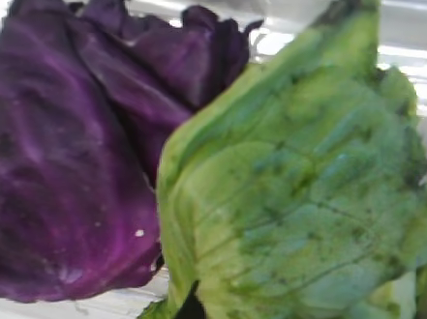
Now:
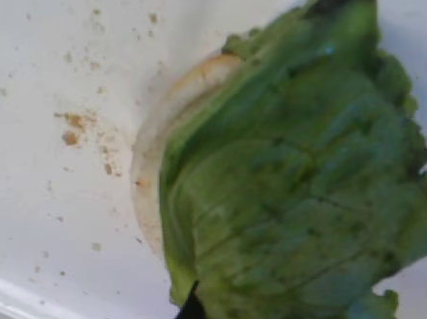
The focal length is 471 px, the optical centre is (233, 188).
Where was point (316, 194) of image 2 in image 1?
moved
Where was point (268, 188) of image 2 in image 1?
moved
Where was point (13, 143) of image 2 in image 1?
out of view
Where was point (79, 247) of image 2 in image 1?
out of view
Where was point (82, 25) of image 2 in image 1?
out of view
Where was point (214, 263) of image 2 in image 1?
moved
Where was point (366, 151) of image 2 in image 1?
moved
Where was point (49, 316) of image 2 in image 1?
out of view
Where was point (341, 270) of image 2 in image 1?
moved
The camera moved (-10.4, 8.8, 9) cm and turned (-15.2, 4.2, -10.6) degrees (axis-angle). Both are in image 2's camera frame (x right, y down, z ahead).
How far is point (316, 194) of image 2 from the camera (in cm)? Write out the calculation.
Match in image 1: it moved, so can't triangulate
Estimated depth ≈ 9.6 cm
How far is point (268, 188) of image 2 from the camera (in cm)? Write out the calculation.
Match in image 1: it moved, so can't triangulate
Estimated depth ≈ 9.5 cm
